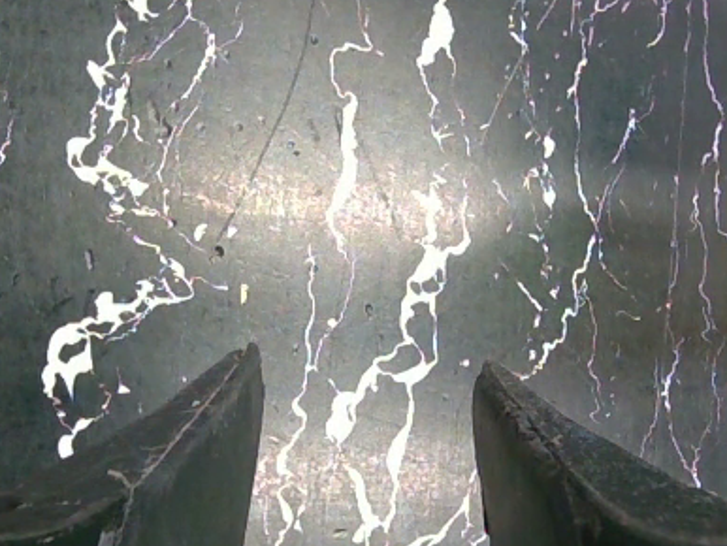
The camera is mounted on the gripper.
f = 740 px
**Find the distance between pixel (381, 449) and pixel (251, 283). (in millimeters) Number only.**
86

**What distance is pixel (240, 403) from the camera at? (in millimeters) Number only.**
126

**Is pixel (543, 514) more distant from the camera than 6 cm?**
yes

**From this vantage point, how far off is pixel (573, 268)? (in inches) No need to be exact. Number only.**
13

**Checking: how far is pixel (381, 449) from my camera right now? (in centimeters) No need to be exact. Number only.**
30

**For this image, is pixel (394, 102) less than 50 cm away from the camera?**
yes

